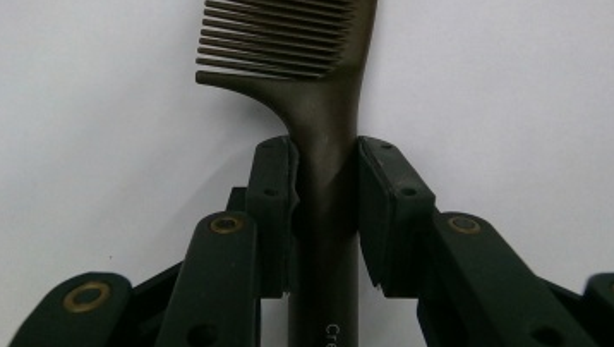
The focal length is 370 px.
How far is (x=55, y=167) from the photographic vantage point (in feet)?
0.349

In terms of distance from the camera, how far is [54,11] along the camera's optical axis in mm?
111

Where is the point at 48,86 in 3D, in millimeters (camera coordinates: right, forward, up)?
(-78, 109, 26)

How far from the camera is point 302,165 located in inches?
3.60

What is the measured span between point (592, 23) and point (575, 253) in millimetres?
70

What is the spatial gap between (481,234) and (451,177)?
4.3 cm

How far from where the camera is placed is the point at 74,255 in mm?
104

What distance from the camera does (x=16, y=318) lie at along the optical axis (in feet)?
0.337

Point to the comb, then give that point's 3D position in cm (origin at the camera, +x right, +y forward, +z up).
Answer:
(313,40), at (0.1, 9.3, 3.3)

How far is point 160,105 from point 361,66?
59mm

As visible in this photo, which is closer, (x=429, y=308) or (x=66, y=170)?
(x=429, y=308)

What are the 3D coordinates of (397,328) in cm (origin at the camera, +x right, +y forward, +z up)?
(2.5, 10.5, -4.3)

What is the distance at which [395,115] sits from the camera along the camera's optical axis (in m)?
0.110

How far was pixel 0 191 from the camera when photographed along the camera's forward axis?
0.346ft

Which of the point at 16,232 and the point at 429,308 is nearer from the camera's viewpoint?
the point at 429,308

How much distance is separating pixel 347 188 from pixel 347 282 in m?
0.022

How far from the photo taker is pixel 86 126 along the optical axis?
0.354 ft
